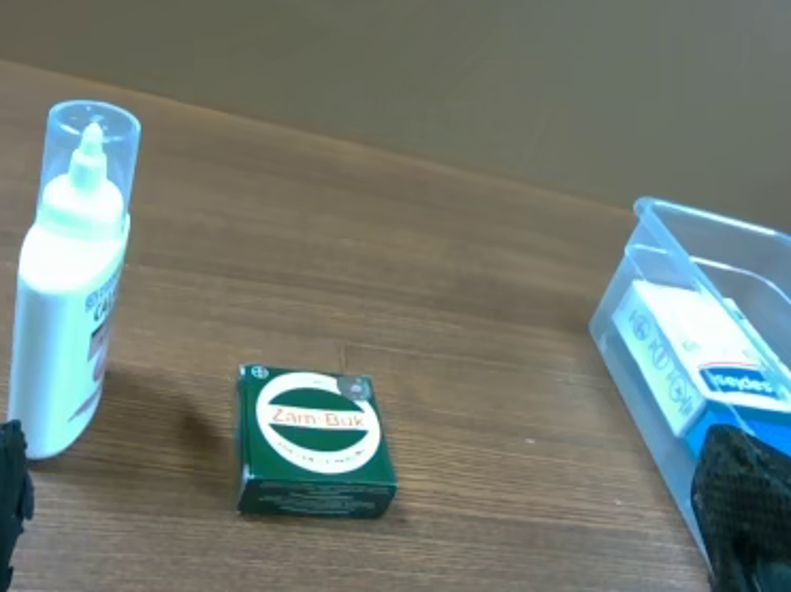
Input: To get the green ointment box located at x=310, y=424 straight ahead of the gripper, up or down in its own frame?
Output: down
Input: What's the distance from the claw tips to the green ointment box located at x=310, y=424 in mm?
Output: about 208 mm
